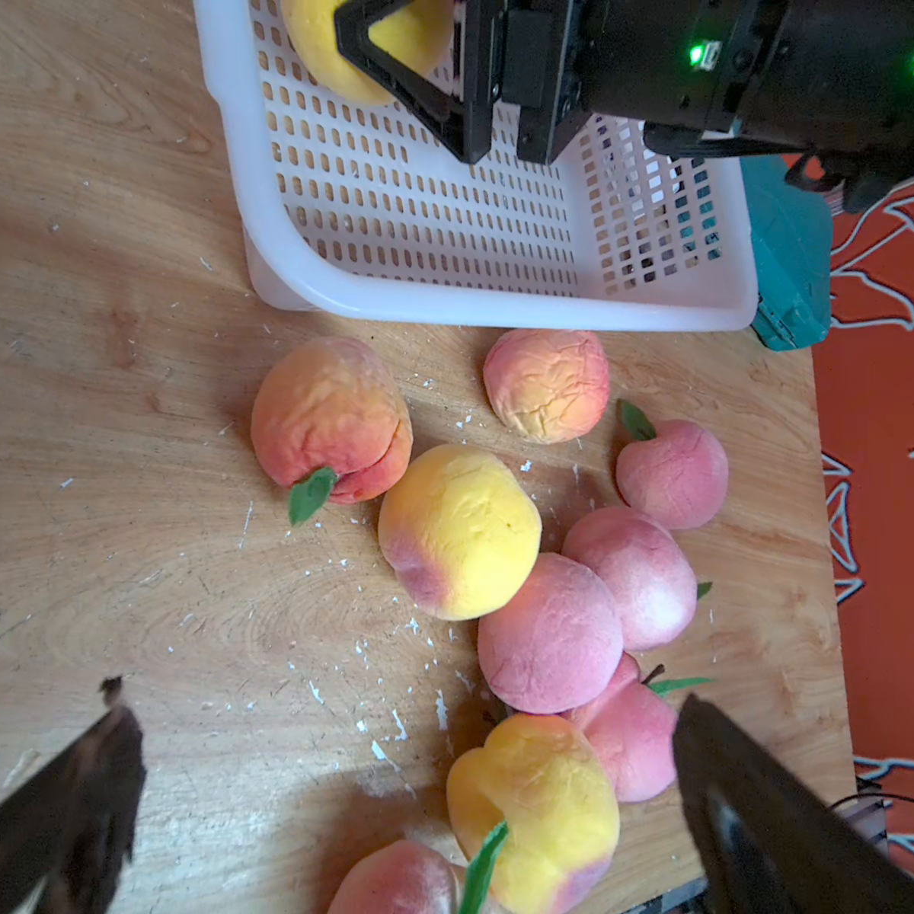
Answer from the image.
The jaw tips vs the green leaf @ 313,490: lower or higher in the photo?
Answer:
lower
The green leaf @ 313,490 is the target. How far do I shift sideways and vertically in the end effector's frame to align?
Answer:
1.3 inches left and 1.1 inches down
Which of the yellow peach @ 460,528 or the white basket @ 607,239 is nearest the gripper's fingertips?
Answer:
yellow peach
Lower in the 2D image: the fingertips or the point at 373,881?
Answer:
the point at 373,881
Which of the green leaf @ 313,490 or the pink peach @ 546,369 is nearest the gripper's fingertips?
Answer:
green leaf
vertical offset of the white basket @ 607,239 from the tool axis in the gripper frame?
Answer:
1.6 inches up
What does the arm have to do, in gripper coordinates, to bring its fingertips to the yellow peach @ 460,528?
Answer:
1.2 inches right, 1.8 inches down and 4.9 inches forward
